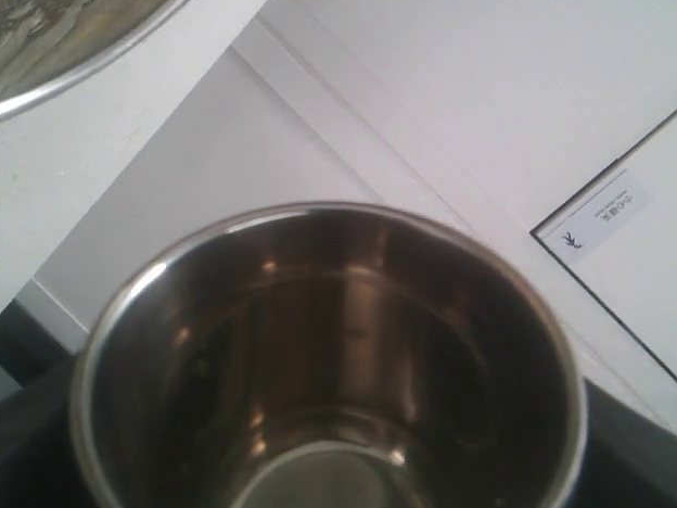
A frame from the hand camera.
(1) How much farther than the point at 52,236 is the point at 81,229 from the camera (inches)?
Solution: 21.8 in.
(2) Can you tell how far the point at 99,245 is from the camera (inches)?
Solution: 38.3 in.
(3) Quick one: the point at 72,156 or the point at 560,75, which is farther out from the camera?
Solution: The point at 560,75.
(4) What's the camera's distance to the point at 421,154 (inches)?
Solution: 34.7 in.
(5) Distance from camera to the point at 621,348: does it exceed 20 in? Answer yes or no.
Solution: Yes.
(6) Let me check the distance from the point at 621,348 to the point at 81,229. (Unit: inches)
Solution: 36.8 in.
